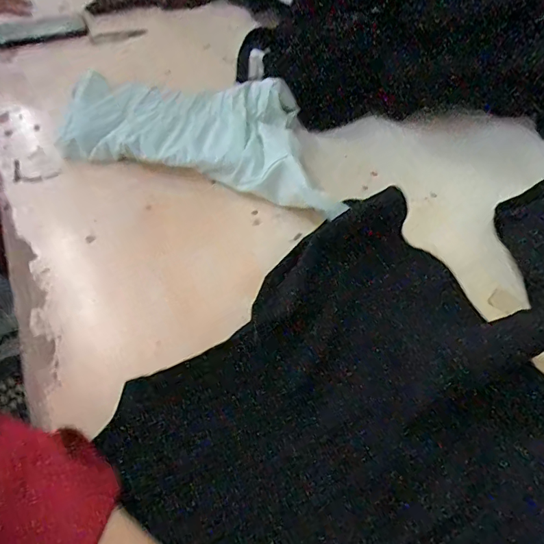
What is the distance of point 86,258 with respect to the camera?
0.515 m

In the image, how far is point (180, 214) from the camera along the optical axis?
1.784 ft

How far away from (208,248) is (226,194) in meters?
0.071

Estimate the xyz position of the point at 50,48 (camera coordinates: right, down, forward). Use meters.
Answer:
(-0.381, -0.385, 0.785)

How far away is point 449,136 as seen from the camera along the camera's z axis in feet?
2.187

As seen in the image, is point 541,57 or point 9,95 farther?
point 9,95

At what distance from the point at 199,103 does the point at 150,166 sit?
10.7 centimetres

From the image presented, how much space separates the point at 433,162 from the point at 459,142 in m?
0.083

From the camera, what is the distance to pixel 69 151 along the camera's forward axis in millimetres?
671

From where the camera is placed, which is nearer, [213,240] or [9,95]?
[213,240]

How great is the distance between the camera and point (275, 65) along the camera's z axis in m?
0.662

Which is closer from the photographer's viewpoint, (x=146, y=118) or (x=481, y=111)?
(x=146, y=118)

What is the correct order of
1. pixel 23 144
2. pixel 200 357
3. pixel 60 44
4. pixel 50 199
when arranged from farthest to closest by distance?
pixel 60 44
pixel 23 144
pixel 50 199
pixel 200 357

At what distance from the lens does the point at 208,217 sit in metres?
0.545

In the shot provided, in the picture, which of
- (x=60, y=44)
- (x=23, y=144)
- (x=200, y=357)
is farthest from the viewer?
(x=60, y=44)

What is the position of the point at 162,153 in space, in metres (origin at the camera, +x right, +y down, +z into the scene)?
(-0.136, -0.147, 0.564)

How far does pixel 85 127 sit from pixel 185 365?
0.403m

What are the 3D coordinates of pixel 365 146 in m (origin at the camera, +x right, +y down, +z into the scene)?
(0.127, -0.170, 0.619)

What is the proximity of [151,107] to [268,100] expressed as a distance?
6.05 inches

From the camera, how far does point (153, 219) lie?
54.1cm

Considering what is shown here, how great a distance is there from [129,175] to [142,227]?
8.1 cm

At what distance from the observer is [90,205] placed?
1.817 feet

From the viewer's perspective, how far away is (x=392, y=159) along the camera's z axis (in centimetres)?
60.4
